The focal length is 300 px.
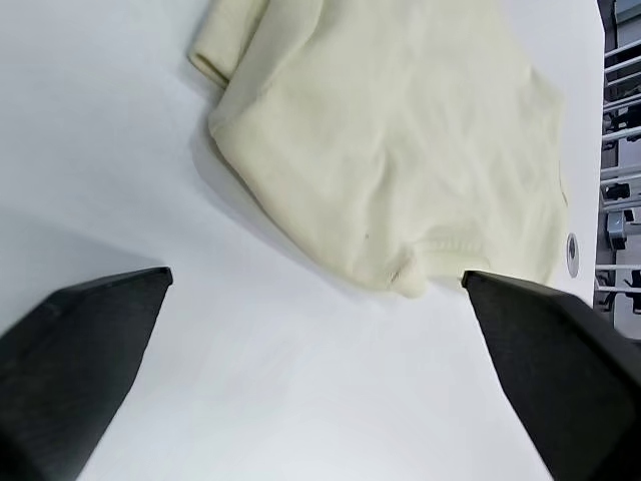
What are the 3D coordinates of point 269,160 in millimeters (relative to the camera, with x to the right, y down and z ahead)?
(-18, -36, 112)

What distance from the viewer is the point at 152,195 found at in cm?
10.0

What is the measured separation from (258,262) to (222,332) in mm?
30

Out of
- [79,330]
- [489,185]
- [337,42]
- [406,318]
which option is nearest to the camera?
[79,330]

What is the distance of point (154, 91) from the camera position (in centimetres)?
10.0

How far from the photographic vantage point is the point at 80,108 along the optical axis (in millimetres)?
88

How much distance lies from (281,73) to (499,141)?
21.0 centimetres

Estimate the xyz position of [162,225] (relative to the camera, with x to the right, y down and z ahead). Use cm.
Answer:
(-5.2, -1.1, 10.1)

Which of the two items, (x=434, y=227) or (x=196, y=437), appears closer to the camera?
(x=196, y=437)

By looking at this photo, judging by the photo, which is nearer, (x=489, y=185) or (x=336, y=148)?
(x=336, y=148)

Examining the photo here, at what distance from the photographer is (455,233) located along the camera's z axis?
0.20 meters

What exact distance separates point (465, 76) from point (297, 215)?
0.588 ft

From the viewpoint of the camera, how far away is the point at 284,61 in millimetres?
114

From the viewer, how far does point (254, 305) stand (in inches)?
4.75

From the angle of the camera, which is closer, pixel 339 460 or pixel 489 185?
pixel 339 460

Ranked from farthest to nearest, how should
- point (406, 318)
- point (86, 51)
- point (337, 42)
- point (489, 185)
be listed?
point (489, 185) → point (406, 318) → point (337, 42) → point (86, 51)

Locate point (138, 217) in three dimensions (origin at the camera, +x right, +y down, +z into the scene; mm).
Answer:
(-58, -13, 97)

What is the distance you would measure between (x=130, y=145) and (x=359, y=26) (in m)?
0.11

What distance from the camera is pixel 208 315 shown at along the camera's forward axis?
0.361 ft

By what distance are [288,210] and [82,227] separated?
6.5 cm

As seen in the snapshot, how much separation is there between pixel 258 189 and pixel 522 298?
89 millimetres

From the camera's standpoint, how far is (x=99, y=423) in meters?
0.07

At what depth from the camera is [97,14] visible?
0.09m
